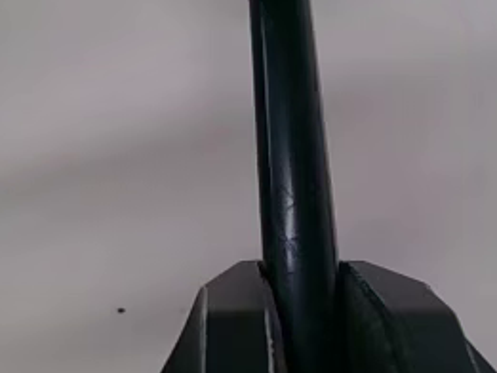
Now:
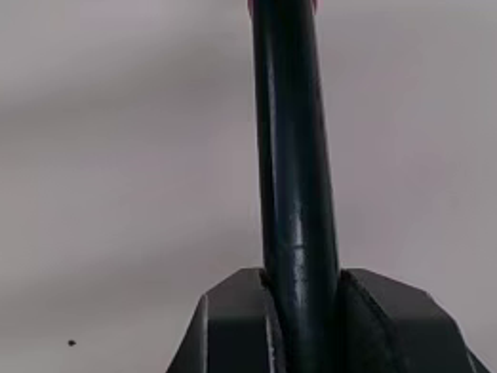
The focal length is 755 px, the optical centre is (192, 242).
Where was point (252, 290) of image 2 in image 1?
on the gripper
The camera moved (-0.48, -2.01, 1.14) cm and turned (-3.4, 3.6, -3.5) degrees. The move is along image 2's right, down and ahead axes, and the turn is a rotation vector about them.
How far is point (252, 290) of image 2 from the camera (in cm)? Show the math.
Match in image 1: it moves with the camera, so can't triangulate
Estimated depth ≈ 8.4 cm
